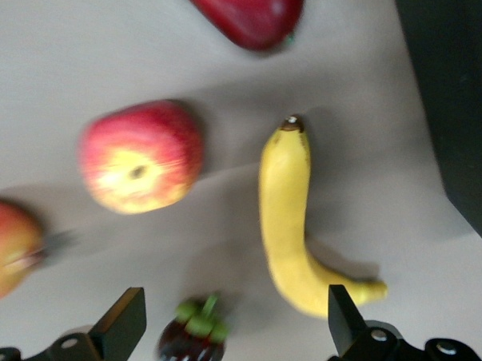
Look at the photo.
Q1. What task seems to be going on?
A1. Picking up fruit with a gripper

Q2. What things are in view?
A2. There is a banana, a red and yellow apple, part of another reddish-yellow fruit, a dark red item with a green leafy top, a glossy dark red item, a black object and two black gripper fingers.

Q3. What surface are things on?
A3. They are on a plain, pale grey or white surface.

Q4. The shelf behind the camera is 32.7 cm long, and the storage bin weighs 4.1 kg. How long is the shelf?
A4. The shelf is 32.7 cm long.

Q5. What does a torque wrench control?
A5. How tightly a fastener is turned

Q6. Estimate the left/right move needed to align the gripper with the yellow banana at [285, 220]. (in inches)
A6. right: 1.2 inches

Q7. What would it take, sideways and vertically, for the arm to point at the point at [248, 9] (inches)?
A7. right: 0.2 inches, then up: 5.7 inches

Q8. The yellow banana at [285, 220]: how far in front of the fingers, along the direction the hand points (inches)?
A8. around 2.5 inches

